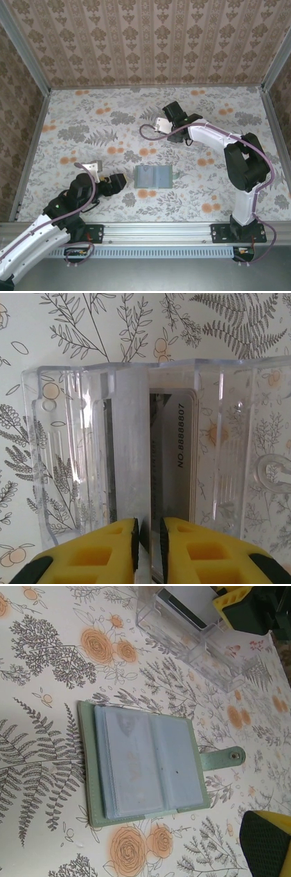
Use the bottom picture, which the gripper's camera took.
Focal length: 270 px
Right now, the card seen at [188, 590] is 0.322 m from the gripper tips.
